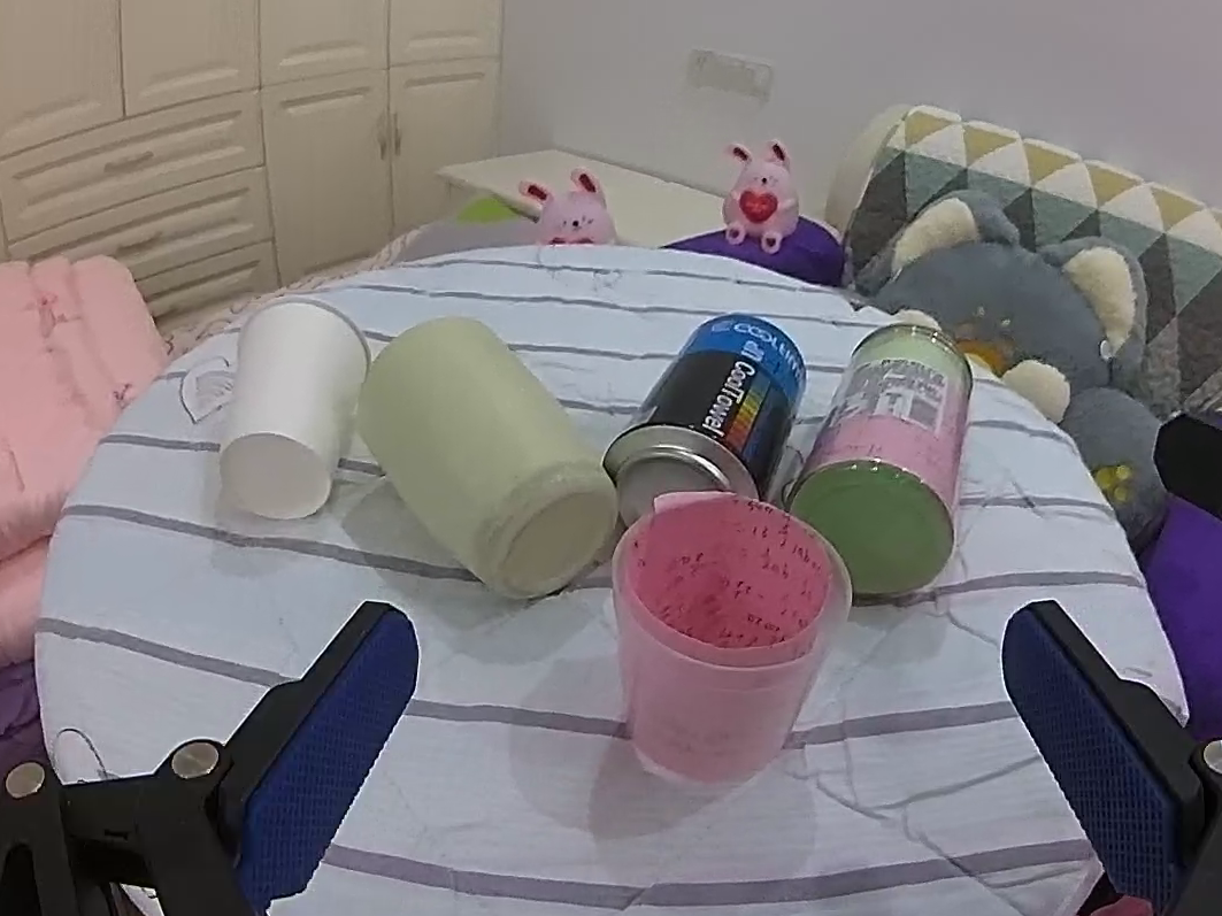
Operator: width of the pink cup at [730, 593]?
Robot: I'd estimate 58 mm.
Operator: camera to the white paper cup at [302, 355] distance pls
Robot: 277 mm.
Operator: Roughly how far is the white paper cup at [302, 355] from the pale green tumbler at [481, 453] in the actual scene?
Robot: Approximately 114 mm.
